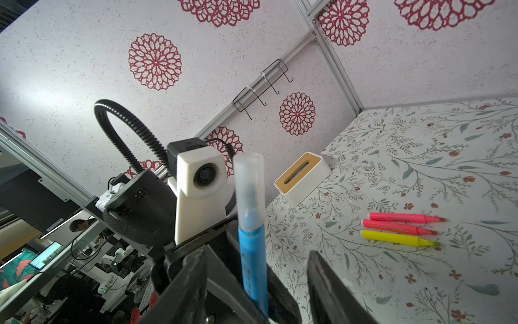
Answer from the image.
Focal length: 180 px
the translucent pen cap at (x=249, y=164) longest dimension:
3.8 cm
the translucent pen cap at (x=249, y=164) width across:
1.4 cm
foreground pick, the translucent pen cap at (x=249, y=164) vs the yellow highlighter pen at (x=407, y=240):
the translucent pen cap
